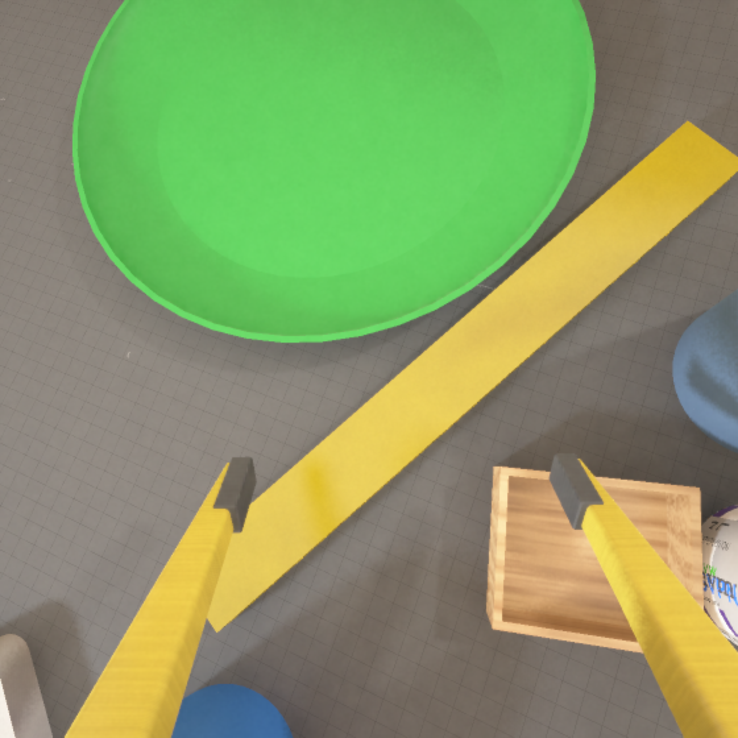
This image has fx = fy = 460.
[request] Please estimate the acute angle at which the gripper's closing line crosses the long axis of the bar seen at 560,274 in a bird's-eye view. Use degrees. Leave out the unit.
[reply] 40
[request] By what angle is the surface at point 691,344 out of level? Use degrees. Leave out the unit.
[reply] 86
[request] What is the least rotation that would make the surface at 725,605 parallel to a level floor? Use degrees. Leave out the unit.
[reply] 90
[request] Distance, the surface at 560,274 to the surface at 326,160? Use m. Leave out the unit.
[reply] 0.126
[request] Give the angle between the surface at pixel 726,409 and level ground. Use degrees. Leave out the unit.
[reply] 86
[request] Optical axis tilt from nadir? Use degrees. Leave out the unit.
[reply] 14
